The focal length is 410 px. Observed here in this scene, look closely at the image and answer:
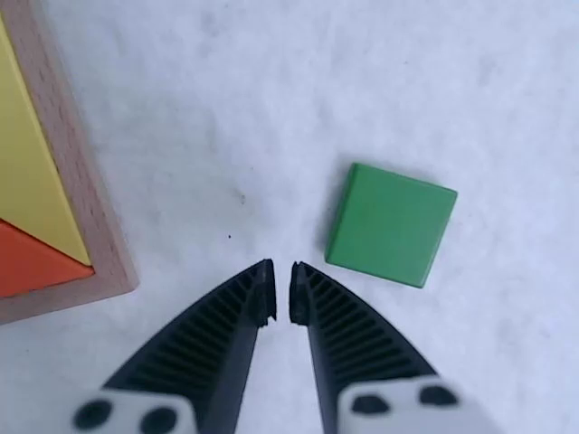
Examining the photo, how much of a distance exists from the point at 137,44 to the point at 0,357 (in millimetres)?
129

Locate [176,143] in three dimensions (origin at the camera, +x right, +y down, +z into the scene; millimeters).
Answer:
(-42, -26, 141)

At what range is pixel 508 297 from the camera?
0.490ft

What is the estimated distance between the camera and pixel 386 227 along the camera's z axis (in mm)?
138

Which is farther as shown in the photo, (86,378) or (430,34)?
(86,378)

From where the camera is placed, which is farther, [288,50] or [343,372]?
[288,50]

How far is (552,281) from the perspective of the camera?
0.485 feet

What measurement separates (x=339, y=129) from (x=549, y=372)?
121 mm

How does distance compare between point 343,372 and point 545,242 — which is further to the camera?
point 545,242

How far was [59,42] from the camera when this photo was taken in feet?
0.45

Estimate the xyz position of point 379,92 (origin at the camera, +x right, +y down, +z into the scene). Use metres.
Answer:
(0.027, -0.042, 0.137)

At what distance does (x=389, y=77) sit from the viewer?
13.6 cm

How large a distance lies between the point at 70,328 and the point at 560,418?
0.19 metres

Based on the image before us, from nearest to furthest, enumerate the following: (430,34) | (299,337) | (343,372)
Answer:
(343,372) → (430,34) → (299,337)

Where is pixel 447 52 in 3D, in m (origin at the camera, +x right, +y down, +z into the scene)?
(0.049, -0.054, 0.134)

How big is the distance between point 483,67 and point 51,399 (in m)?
0.20

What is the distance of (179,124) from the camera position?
140mm

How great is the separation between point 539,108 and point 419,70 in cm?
4.2

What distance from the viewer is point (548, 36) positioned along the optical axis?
0.434ft

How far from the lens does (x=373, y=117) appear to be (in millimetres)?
139

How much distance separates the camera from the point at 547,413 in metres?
0.16

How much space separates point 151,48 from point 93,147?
39 millimetres

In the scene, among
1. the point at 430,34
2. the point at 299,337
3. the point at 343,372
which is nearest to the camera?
the point at 343,372
